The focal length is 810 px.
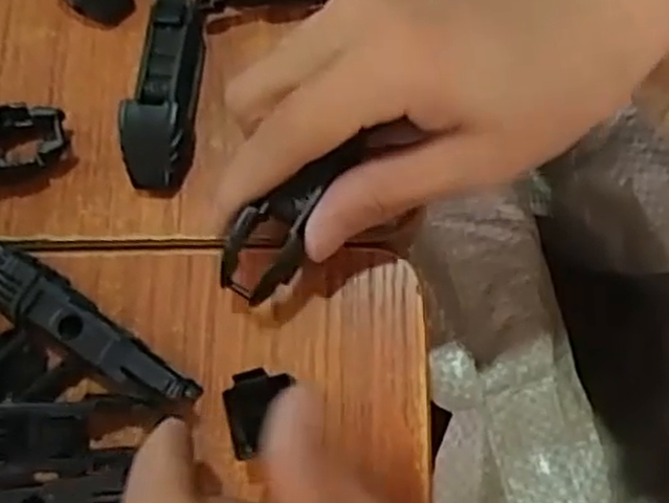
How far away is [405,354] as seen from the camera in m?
0.243

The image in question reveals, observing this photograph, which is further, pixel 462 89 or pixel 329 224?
pixel 329 224

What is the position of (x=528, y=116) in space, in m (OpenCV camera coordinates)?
(0.051, -0.036, 0.211)

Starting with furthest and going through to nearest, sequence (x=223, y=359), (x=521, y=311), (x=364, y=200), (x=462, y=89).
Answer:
(x=521, y=311) → (x=223, y=359) → (x=364, y=200) → (x=462, y=89)

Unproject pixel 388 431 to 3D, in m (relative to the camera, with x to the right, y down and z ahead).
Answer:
(0.016, 0.052, 0.239)

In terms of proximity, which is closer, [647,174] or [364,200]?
[364,200]

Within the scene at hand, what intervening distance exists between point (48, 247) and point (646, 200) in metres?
0.244

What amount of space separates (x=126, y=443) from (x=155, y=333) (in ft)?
0.107

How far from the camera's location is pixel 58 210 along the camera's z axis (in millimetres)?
260

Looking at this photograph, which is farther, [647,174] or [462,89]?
[647,174]

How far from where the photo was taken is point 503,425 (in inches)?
13.38

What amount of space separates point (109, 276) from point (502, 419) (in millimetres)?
174

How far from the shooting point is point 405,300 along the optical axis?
0.807 ft

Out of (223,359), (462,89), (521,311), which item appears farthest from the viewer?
(521,311)

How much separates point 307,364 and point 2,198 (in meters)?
0.110

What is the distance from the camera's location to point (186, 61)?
25.8cm

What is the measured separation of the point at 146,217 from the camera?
25.8cm

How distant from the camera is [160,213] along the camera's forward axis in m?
0.258

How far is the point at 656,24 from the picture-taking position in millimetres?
223

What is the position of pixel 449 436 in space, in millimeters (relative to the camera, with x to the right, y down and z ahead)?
(42, 67, 299)

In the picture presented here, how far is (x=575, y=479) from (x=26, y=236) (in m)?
0.233

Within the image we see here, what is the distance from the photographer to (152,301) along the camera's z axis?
0.254 meters

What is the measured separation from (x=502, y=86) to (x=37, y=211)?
0.493 ft
